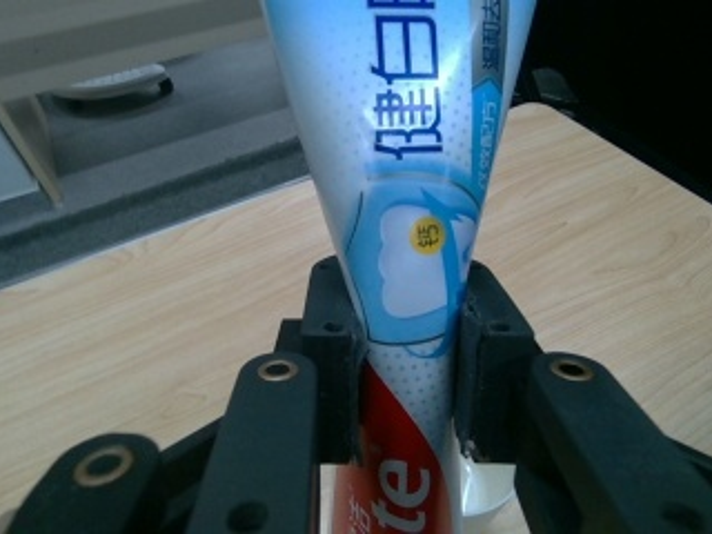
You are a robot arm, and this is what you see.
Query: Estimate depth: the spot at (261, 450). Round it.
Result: Approximately 0.06 metres
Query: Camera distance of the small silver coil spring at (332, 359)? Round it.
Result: The camera can't see the small silver coil spring from here.
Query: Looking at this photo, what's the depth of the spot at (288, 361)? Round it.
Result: Approximately 0.07 metres
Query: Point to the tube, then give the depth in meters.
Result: (410, 223), 0.08 metres
